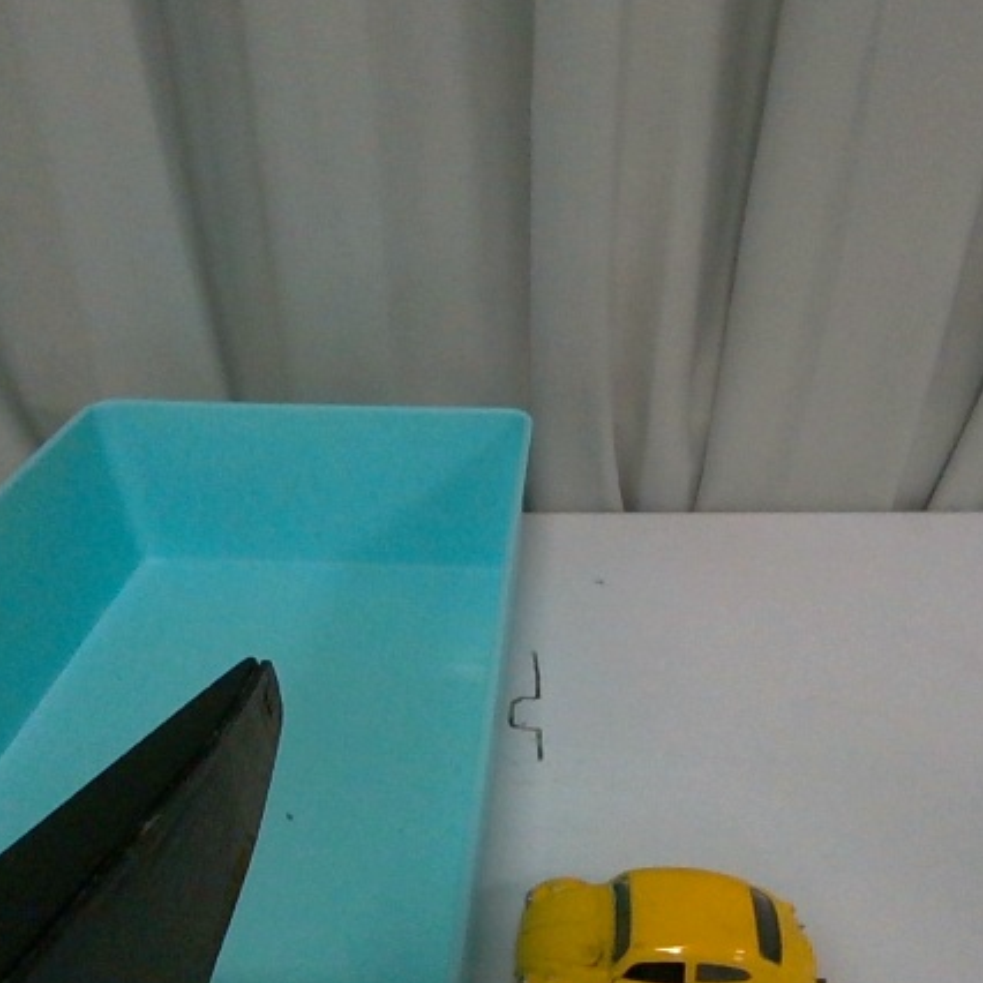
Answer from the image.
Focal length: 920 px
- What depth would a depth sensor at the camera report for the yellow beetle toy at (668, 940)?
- 30.4 cm.
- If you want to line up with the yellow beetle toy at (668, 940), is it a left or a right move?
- Right.
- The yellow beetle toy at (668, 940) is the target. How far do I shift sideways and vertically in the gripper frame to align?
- Right by 2.9 cm; down by 21.7 cm.
